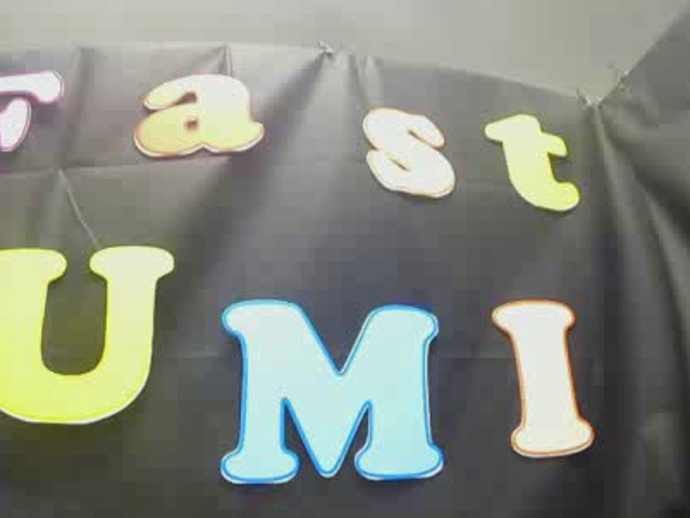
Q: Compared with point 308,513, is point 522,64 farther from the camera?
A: Yep
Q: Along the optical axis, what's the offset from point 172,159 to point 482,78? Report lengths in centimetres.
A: 36 centimeters
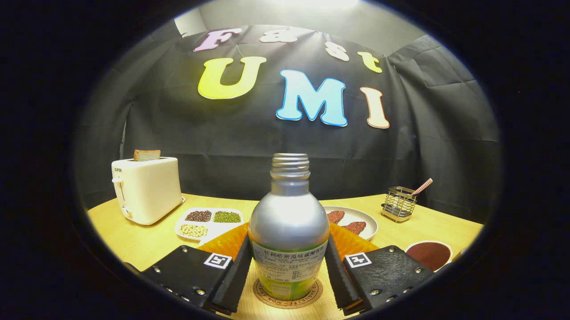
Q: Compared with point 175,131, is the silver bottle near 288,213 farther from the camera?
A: Nope
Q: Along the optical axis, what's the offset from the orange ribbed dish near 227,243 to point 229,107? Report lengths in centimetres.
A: 40 centimeters
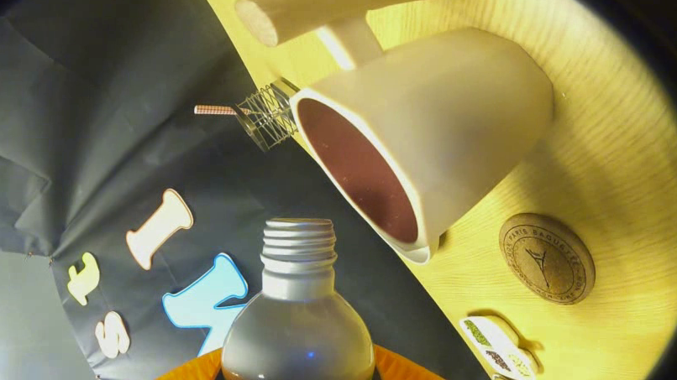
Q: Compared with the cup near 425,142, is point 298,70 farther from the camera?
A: Yep
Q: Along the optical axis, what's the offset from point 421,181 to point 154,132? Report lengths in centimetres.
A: 68 centimeters
